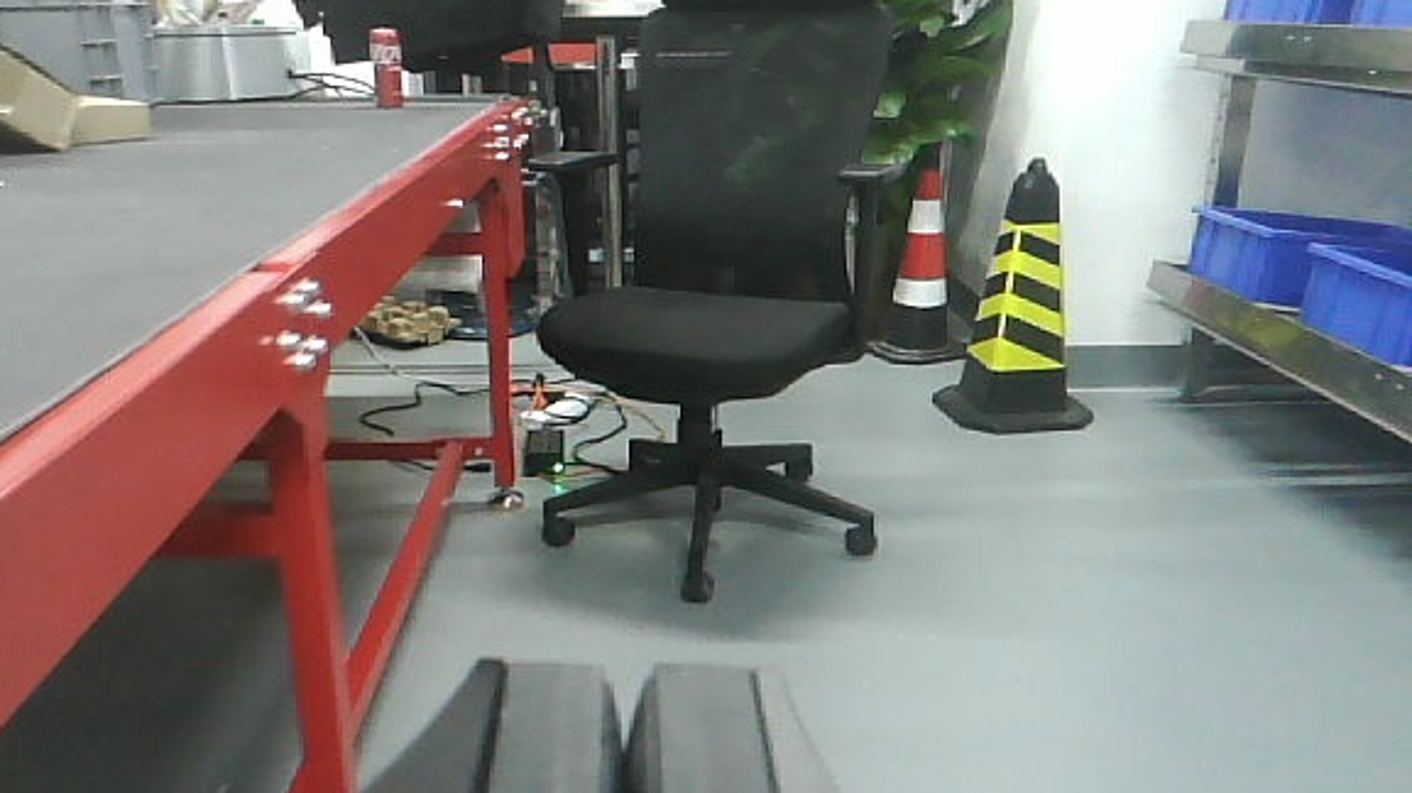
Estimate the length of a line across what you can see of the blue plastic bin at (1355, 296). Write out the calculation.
Actual size ≈ 18.4 cm
Edge pixels: (1355, 248), (1355, 343)
Size in the image = 343 - 248 = 95 px
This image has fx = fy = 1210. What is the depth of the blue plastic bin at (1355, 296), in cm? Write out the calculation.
Distance = focal length * actual size / size in the image = 1210 * 18.4 / 95 = 234.4 cm
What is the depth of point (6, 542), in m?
0.519
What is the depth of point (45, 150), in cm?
141.7
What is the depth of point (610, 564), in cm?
224.2
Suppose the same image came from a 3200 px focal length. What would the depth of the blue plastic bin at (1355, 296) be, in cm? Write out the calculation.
Distance = focal length * actual size / size in the image = 3200 * 18.4 / 95 = 619.8 cm
